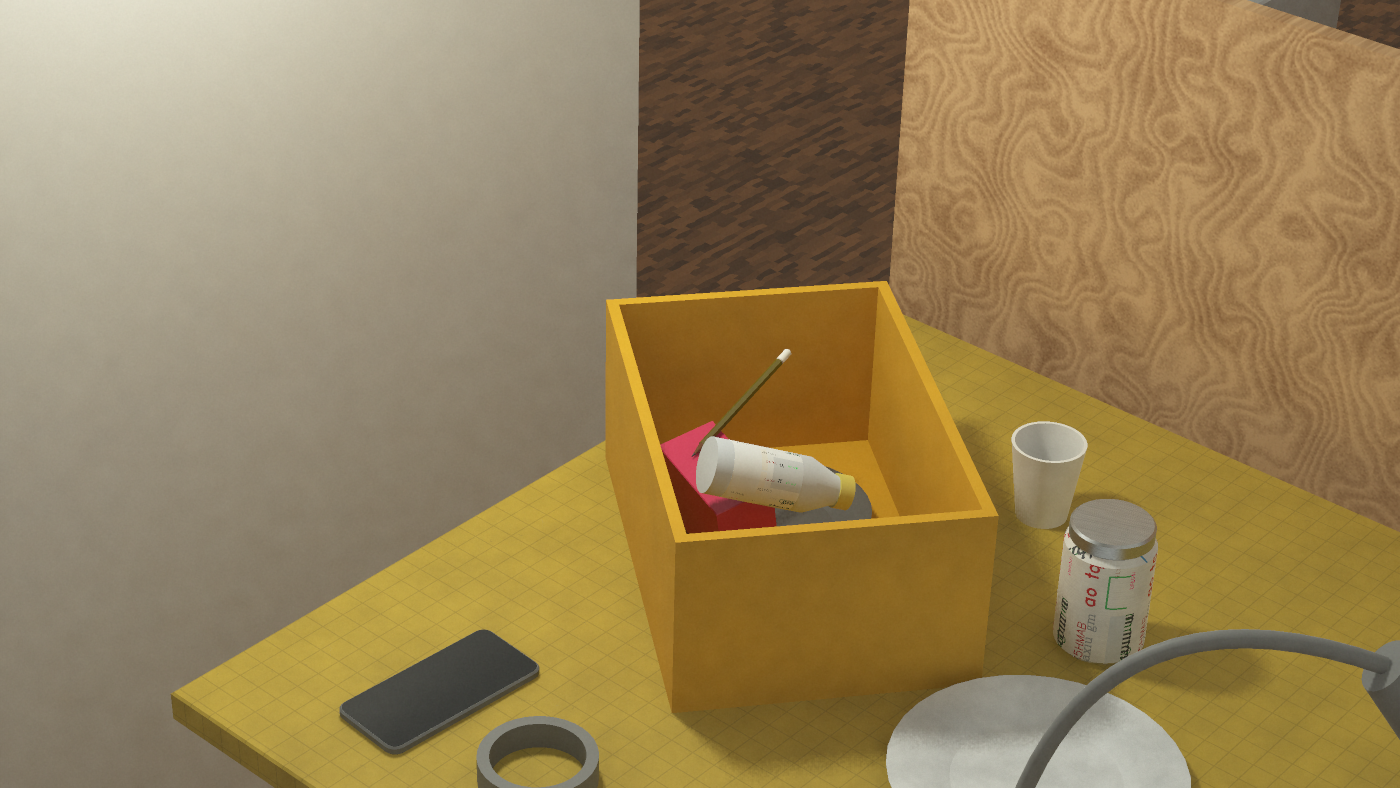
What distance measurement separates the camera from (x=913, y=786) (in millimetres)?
1984

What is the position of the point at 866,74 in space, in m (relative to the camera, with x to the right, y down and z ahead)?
(0.318, -0.610, 4.866)

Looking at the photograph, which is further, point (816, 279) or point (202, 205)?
point (816, 279)

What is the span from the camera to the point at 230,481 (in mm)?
2514

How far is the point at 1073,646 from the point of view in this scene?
84.05 inches

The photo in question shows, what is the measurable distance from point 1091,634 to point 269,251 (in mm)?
869

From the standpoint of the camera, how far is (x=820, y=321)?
7.671 feet

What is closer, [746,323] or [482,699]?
[482,699]

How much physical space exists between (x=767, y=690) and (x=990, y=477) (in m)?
0.402

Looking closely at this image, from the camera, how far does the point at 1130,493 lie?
2.357 metres

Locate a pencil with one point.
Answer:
(745, 398)

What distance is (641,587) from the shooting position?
2.201 metres

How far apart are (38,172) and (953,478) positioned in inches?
32.40

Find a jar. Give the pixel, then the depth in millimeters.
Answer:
(1105, 581), 2088 millimeters

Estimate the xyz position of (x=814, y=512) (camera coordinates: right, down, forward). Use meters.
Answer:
(0.104, 0.107, 2.307)

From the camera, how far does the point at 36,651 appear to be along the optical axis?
2.397 meters

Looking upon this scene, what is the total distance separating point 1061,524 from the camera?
2311 millimetres

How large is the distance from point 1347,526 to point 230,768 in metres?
1.171

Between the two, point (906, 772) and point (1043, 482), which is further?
point (1043, 482)
